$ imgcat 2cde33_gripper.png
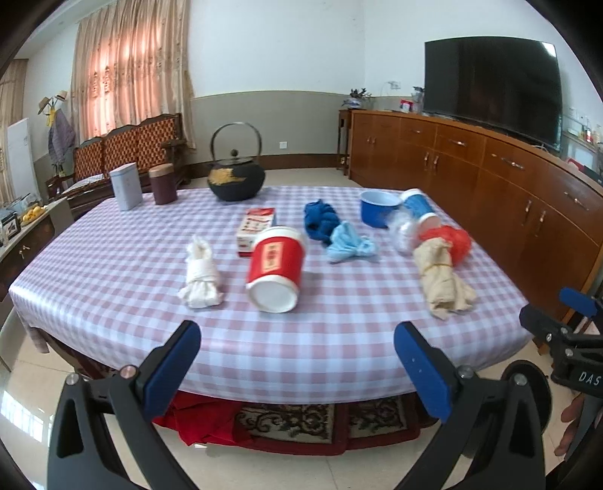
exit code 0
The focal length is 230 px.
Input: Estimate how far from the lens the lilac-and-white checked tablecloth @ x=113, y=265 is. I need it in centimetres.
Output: 31.9 cm.
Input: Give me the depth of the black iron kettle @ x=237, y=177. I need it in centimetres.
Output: 48.7 cm.
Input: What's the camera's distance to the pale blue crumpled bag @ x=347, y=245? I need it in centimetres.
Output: 32.8 cm.
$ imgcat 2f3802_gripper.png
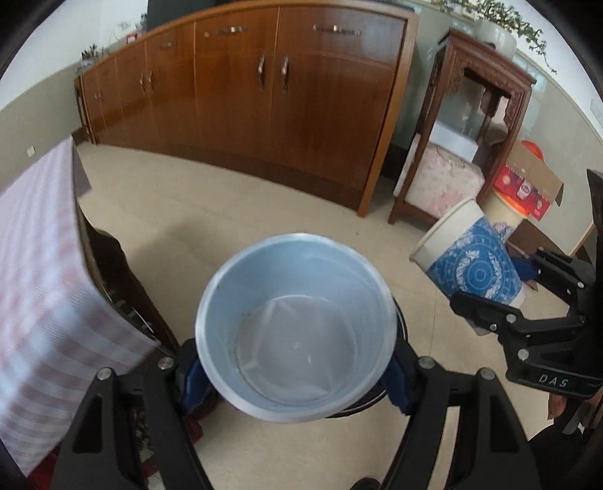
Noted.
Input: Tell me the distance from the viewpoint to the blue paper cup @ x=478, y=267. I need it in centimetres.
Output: 11.1 cm.
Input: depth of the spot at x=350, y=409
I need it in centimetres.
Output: 23.0 cm.
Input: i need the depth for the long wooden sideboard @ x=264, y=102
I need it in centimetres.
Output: 67.3 cm.
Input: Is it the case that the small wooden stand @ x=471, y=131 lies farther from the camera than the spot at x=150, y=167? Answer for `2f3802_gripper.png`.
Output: No.
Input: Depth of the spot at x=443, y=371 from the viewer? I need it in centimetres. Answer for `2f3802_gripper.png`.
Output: 6.8 cm.
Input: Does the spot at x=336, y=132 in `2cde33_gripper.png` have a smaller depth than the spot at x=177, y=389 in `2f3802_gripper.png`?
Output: No.
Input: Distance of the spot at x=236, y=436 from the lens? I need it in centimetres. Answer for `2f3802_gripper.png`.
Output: 36.7 cm.
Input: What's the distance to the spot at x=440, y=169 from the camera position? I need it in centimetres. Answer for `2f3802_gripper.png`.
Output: 62.4 cm.
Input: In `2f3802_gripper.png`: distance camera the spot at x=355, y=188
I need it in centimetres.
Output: 79.0 cm.
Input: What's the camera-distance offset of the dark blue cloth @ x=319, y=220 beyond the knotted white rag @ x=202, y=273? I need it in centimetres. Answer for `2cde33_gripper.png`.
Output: 11.9 cm.
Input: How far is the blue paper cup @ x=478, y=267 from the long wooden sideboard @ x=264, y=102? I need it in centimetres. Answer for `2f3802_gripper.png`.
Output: 81.6 cm.
